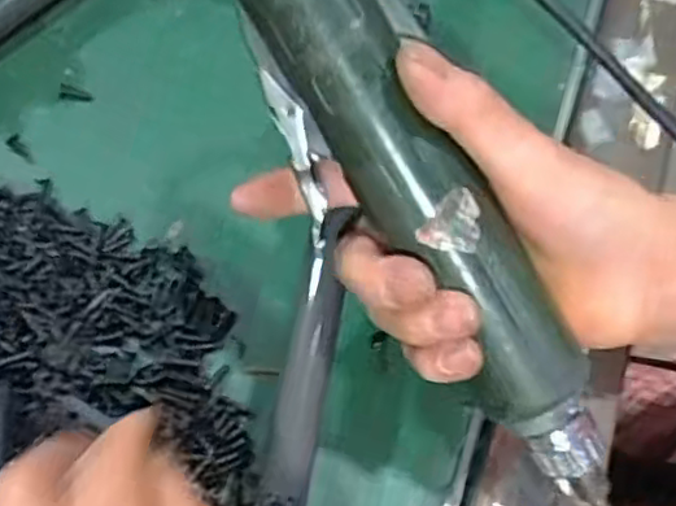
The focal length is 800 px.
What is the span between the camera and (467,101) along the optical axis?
0.830ft

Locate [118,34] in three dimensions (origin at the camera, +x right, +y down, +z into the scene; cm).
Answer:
(-11.8, -11.7, 43.0)

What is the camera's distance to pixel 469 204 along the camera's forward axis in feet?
0.863

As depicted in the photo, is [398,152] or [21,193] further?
[21,193]

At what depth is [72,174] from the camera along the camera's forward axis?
382 millimetres

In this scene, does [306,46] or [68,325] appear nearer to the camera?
[306,46]

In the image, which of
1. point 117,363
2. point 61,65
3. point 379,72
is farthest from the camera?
point 61,65

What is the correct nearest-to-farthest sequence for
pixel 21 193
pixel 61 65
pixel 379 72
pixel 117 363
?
pixel 379 72
pixel 117 363
pixel 21 193
pixel 61 65

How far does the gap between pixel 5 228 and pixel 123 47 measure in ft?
0.412

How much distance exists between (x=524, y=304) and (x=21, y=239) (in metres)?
0.223

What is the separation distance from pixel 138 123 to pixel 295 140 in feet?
0.529

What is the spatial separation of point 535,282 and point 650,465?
237 millimetres

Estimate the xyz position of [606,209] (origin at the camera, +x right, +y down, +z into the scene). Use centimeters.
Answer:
(8.9, -1.4, 27.4)

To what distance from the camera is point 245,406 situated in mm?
326

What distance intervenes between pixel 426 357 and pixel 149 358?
0.124 metres

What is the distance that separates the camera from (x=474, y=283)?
0.266m

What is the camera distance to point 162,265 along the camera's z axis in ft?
1.166

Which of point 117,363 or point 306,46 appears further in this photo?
point 117,363

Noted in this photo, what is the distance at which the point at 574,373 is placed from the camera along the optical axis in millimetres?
275

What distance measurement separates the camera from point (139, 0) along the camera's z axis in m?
0.443

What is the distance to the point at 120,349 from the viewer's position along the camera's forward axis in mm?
333

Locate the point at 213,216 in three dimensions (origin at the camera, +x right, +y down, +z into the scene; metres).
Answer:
(-0.059, -0.017, 0.378)

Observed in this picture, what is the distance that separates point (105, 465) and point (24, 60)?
0.883 feet
